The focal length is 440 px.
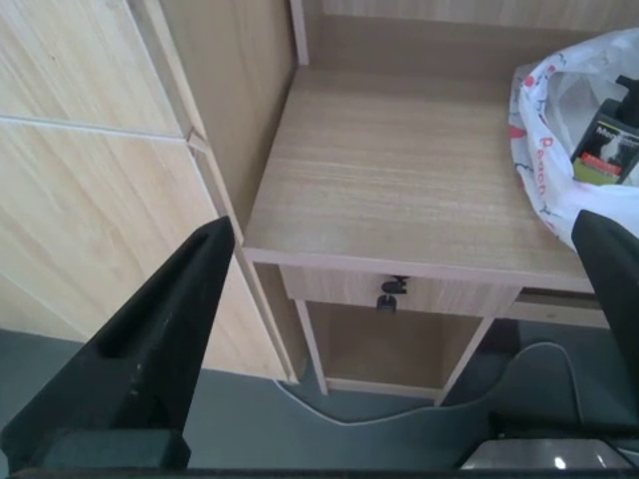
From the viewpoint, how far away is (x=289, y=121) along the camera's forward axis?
58.7 cm

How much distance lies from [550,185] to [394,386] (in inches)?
26.54

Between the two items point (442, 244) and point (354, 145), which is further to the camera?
point (354, 145)

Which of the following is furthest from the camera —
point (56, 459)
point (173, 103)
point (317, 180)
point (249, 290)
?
point (249, 290)

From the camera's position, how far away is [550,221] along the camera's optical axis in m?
0.434

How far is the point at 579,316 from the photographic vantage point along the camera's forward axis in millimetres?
533

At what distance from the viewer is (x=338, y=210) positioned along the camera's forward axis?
0.499 m

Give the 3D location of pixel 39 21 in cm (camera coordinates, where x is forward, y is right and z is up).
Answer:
(34.9, -20.6, 16.1)

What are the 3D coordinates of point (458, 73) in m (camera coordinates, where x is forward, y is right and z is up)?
(0.637, 0.201, 0.241)

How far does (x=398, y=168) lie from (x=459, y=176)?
0.074 metres

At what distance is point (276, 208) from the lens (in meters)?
0.506

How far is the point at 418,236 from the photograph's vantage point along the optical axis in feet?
1.556

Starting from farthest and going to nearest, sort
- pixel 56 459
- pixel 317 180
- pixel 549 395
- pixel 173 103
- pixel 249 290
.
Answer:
pixel 549 395
pixel 249 290
pixel 317 180
pixel 173 103
pixel 56 459

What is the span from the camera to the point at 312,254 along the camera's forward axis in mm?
469

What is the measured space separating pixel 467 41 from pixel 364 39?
162 mm

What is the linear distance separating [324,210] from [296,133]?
13.2 centimetres

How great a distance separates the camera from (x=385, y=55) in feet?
2.188

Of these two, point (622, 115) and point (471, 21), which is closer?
point (622, 115)

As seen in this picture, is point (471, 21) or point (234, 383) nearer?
point (471, 21)

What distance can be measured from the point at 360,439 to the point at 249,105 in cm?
80.2

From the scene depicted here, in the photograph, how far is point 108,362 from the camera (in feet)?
0.270

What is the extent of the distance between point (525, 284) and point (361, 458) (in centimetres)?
71.2

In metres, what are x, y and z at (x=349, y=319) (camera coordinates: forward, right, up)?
(1.044, 0.069, -0.191)
